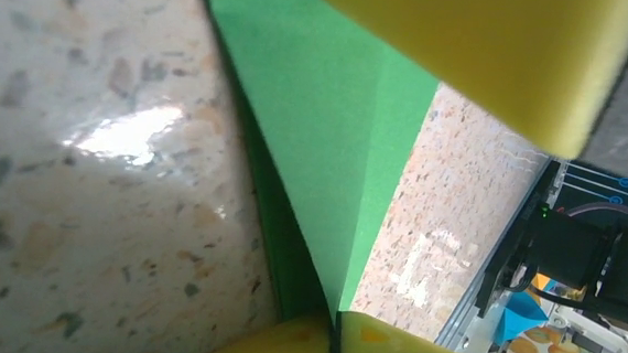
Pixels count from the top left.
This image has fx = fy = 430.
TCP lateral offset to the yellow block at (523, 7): 16 millimetres right.
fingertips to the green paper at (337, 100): 54 millimetres.
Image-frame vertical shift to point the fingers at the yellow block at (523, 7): Up.
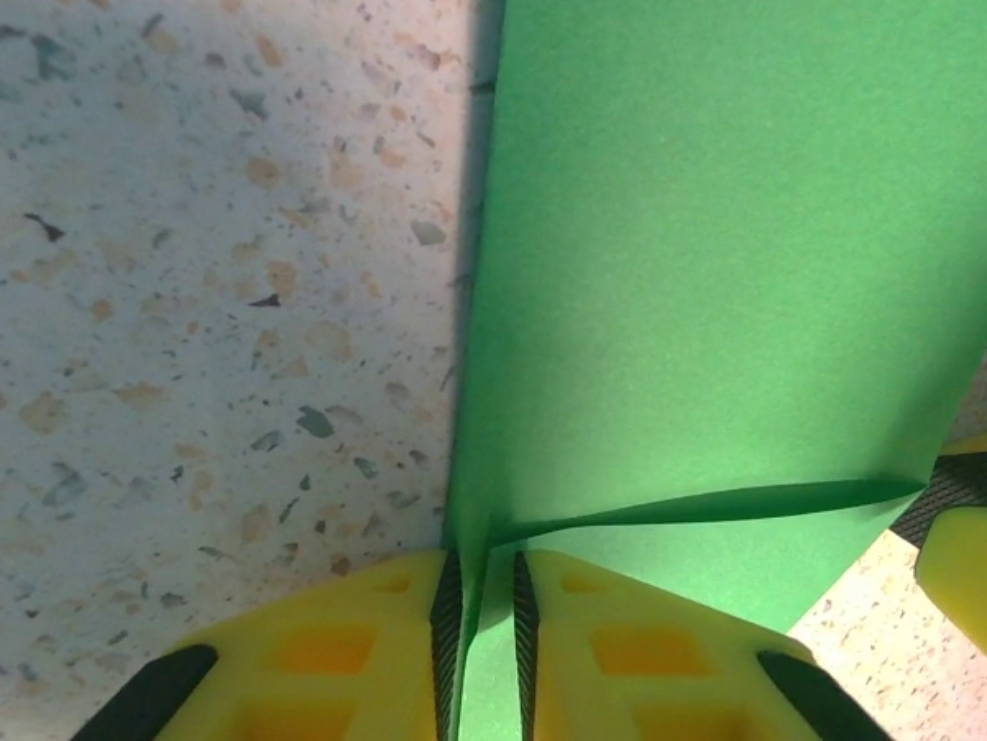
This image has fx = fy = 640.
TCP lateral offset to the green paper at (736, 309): 38 millimetres right.
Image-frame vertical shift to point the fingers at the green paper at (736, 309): Up.
